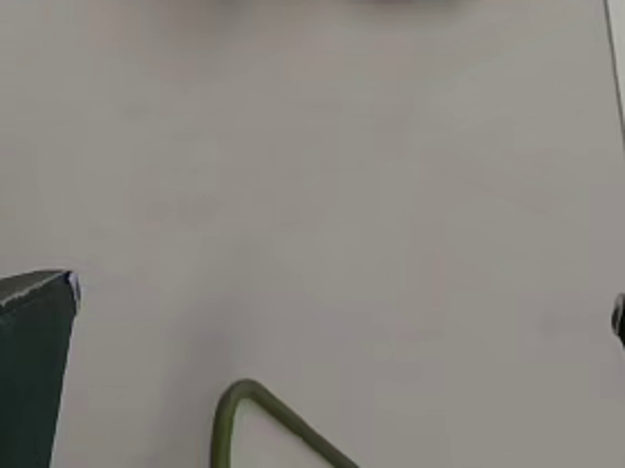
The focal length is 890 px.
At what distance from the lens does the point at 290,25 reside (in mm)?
245

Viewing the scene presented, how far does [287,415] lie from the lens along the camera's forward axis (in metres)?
0.228

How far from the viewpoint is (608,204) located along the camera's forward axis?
361mm

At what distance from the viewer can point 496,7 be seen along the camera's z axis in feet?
1.065

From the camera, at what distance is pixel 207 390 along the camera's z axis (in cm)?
21.3

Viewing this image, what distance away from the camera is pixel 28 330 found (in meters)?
0.084
